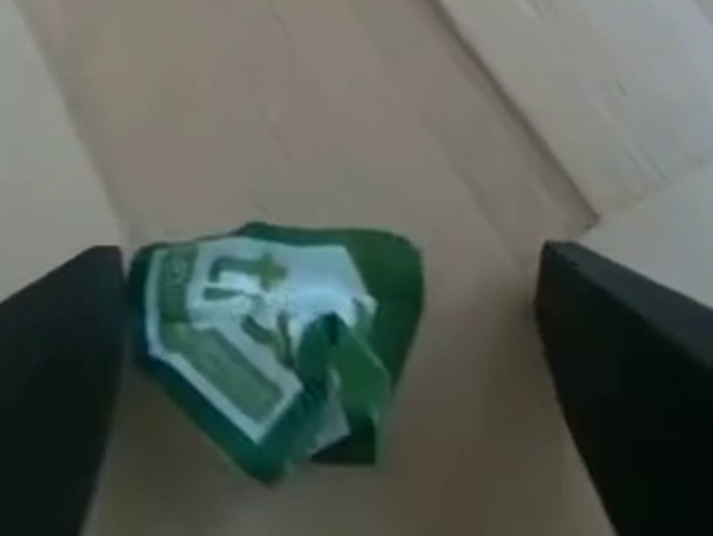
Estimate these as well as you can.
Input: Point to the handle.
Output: can't see any handle
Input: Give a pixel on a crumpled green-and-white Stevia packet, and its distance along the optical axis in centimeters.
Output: column 275, row 341, 9 centimeters
